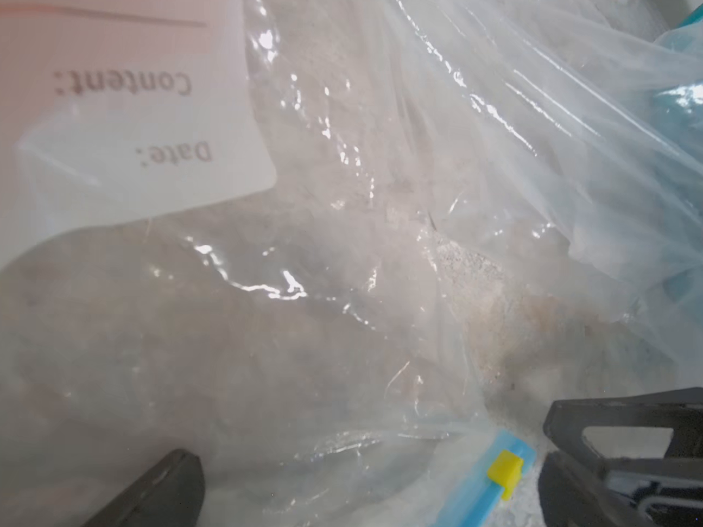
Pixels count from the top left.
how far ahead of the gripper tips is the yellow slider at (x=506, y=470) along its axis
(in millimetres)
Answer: Around 25 mm to go.
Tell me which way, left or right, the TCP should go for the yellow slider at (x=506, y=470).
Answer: I'm going with right.
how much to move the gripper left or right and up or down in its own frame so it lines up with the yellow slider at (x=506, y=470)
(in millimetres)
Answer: Move the gripper 50 mm right and 43 mm down.
